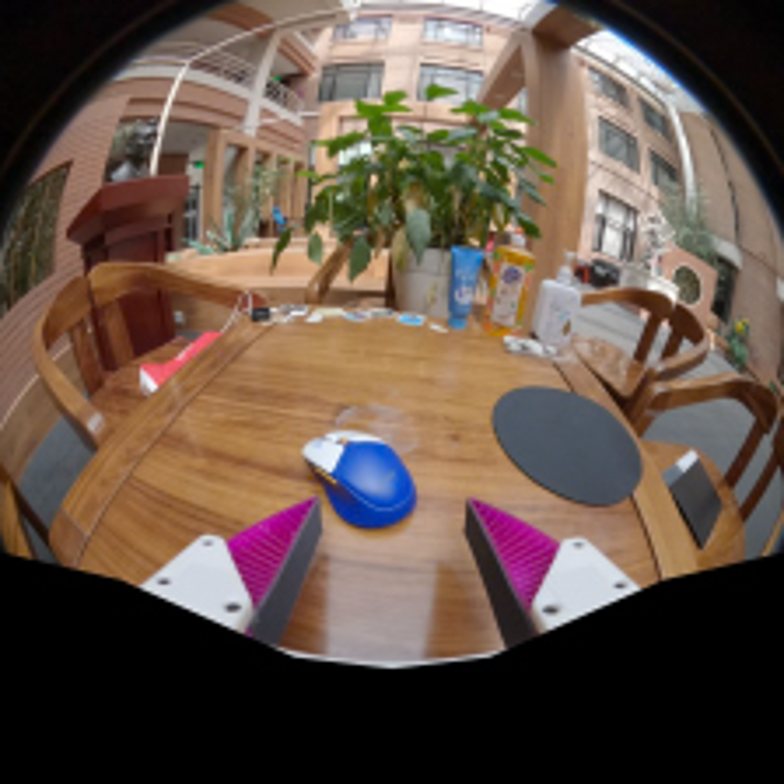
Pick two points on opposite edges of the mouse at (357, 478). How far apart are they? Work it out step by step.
True span ≈ 5.9 cm
Opposite edges: (331, 495), (397, 455)
Apparent span = √((397 − 331)² + (495 − 455)²) = 77 px
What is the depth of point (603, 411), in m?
0.366
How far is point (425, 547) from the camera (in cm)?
20.2
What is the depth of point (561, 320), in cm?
53.3
